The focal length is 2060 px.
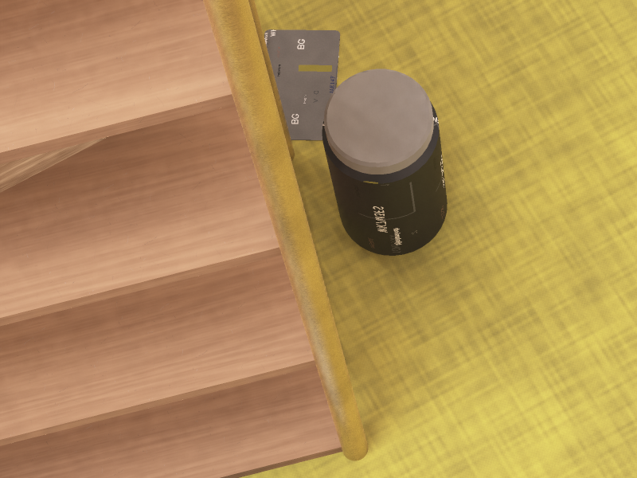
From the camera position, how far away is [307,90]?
1441 mm

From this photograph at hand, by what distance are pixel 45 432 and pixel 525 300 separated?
35.4cm

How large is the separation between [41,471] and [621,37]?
1.628ft

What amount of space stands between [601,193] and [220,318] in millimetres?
327

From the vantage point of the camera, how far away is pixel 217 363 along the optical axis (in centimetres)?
117.9

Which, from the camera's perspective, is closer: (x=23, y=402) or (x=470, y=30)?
(x=23, y=402)

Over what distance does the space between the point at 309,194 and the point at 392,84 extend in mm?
159

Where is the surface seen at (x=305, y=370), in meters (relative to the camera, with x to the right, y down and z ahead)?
(-0.009, 0.086, 1.351)

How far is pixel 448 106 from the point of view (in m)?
1.426

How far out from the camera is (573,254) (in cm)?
137.4

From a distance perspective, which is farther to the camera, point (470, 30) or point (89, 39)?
point (470, 30)

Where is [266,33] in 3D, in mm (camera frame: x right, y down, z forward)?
(-37, -146, 1462)

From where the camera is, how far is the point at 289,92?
1.442 meters

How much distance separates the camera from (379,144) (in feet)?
4.138

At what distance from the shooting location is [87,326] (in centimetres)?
119.7

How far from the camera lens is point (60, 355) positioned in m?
1.191

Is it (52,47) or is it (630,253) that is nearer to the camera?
(52,47)
